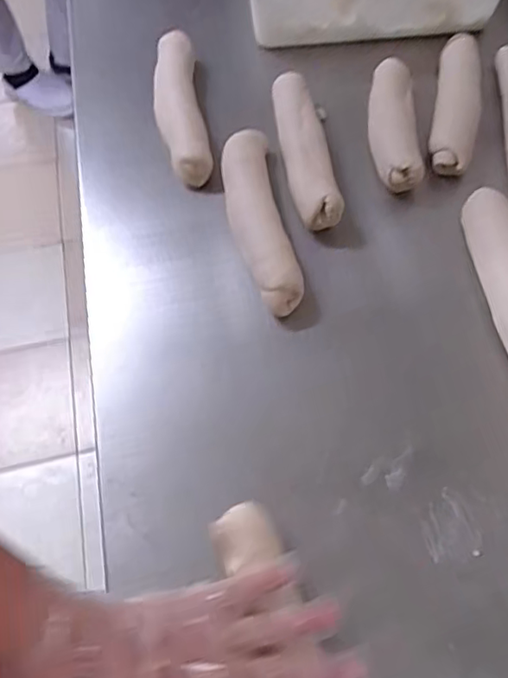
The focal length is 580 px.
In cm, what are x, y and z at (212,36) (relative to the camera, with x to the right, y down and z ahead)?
(-5.5, -39.9, 75.7)

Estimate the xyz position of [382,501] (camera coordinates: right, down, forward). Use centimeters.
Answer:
(10.7, 13.4, 48.9)

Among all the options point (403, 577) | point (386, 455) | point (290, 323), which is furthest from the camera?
point (290, 323)

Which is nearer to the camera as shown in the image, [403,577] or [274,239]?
[403,577]

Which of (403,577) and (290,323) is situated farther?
(290,323)

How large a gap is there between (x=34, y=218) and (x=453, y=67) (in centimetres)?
131.3

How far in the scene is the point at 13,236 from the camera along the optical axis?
1.664 m

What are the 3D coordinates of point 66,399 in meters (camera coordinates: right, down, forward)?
(-0.441, 0.142, 1.420)

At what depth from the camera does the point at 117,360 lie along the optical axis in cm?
57.0

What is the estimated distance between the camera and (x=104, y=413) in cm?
54.7

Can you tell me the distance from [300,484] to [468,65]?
56.1 centimetres

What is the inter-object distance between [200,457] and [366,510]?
14.7cm

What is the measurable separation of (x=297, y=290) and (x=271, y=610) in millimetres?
270

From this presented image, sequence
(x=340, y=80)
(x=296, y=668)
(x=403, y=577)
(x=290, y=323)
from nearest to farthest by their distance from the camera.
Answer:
(x=296, y=668) → (x=403, y=577) → (x=290, y=323) → (x=340, y=80)

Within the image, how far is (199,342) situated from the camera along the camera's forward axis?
568 millimetres

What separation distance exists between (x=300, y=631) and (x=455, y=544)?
0.494 ft

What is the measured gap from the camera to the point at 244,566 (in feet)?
1.421

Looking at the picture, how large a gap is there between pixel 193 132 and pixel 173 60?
0.124 metres

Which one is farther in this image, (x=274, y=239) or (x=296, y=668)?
(x=274, y=239)

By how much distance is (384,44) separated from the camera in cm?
73.4

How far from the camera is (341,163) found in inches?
25.96

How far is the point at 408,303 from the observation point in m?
0.559

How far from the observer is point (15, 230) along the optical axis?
1.675 m
